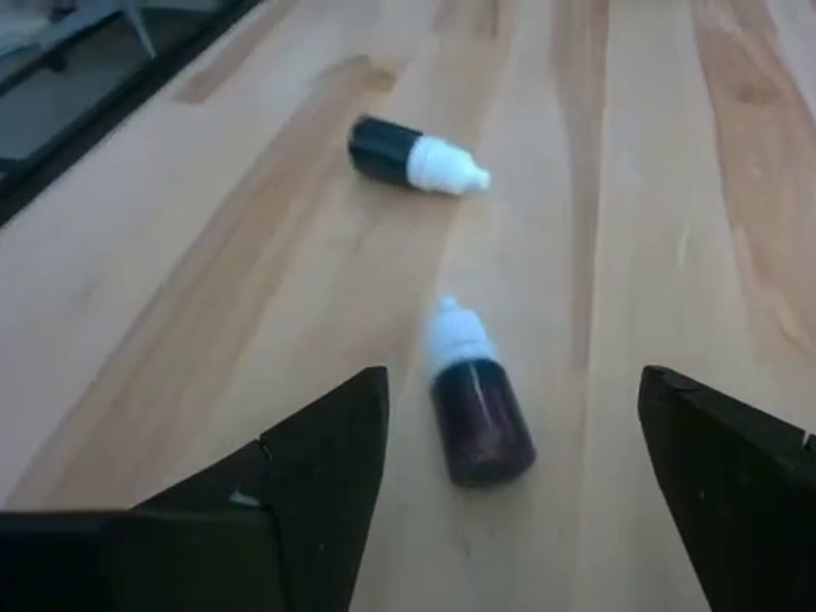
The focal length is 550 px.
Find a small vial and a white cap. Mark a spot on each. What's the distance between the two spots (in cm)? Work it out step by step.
Small vial: pixel (480, 417), depth: about 11.6 cm
White cap: pixel (461, 342), depth: about 13.0 cm
Gap in the image plane: about 1.5 cm
Depth gap = 13.0 - 11.6 = 1.4 cm
Total distance = sqrt(gap in the image plane^2 + depth gap^2) = sqrt(1.5^2 + 1.4^2) = 2.1 cm
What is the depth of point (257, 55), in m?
0.26
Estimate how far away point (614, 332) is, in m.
0.15
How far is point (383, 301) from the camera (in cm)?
15.8
